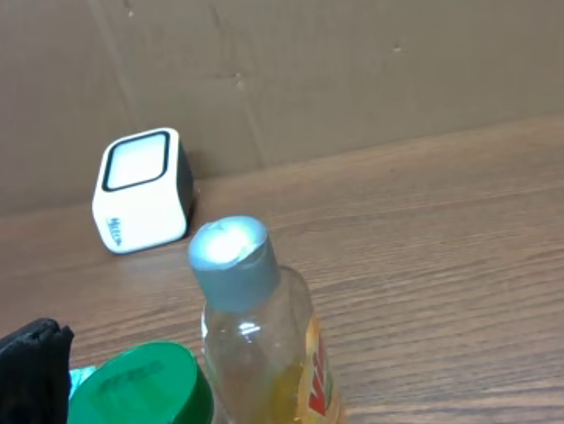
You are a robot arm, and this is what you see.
> Tell me the sideways offset of the silver cap relative to the end effector.
About 3.8 centimetres to the left.
> Give the lateral move that would center the gripper on the yellow bottle.
That's 2.8 centimetres to the left.
> How much up or down, in tool terms, separates the jaws' aim from the green-lidded jar near column 144, row 404?
Jog 12.7 centimetres down.
> The green-lidded jar near column 144, row 404 on the left side of the tool? Yes or no?
Yes.
> would 4 centimetres of forward travel leave the gripper short of the silver cap
Yes or no?
Yes.
> Would the gripper still be short of the yellow bottle after advancing 4 centimetres in the direction it points? Yes or no?
Yes.
> Please report the distance between the lens and the green-lidded jar near column 144, row 404.
Depth: 23.3 centimetres.
